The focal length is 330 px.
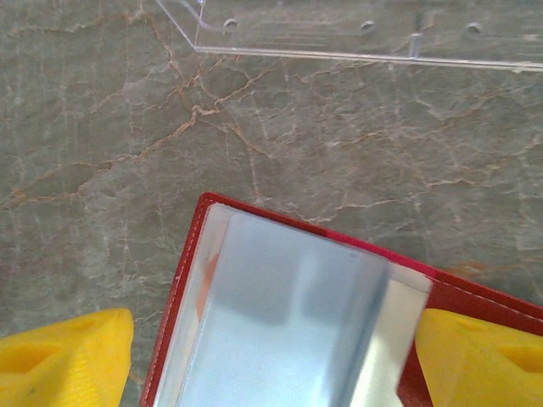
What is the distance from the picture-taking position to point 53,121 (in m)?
0.19

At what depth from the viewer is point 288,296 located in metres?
0.12

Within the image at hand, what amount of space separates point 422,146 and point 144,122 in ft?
0.42

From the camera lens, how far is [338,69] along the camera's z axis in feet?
0.45

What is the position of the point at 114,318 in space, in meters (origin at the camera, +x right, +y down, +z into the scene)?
(-0.040, 0.030, 0.083)

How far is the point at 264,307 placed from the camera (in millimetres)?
125

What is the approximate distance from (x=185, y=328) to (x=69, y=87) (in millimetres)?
146

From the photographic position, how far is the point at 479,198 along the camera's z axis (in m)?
0.12

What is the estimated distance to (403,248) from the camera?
124 millimetres

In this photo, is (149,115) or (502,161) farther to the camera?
(149,115)

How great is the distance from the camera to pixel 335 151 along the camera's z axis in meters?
0.13

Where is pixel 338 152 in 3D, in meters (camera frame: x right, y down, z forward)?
(0.026, -0.020, 0.134)

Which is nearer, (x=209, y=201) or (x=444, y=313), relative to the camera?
(x=444, y=313)

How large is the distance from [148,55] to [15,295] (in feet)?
0.51

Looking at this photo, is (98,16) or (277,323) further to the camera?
(98,16)

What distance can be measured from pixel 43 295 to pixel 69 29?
0.492 ft

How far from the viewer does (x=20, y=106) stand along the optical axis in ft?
0.64
